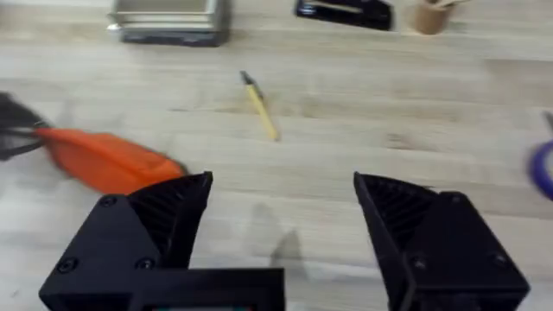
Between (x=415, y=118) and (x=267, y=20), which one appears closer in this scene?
(x=415, y=118)

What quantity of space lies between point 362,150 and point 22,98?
0.615 metres

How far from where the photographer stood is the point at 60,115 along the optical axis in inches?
22.09

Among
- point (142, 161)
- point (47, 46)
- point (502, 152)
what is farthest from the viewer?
point (47, 46)

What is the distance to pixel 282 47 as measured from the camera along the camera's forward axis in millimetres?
588

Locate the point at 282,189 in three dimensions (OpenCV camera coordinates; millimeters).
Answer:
(4, 60, 486)

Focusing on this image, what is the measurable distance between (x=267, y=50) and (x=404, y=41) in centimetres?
25.1

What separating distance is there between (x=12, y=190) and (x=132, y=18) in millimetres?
351

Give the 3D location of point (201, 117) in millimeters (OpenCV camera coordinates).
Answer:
(-135, -58, 542)

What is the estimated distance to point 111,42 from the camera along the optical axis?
2.024ft

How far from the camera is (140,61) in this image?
59.5 centimetres

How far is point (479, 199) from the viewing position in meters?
0.460

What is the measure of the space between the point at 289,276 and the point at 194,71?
0.388 metres

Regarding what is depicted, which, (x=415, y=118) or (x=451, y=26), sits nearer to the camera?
(x=415, y=118)

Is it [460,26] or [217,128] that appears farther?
[460,26]

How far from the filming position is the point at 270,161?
0.504 meters

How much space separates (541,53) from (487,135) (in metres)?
0.197

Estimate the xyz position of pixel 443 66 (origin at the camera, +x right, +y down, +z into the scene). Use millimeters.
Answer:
(284, -148, 550)

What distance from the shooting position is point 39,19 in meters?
0.652

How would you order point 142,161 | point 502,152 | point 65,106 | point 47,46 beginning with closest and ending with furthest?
point 142,161
point 502,152
point 65,106
point 47,46

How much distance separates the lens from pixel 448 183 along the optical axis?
0.472 meters

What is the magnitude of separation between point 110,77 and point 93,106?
64 mm

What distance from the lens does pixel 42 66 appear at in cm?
60.5
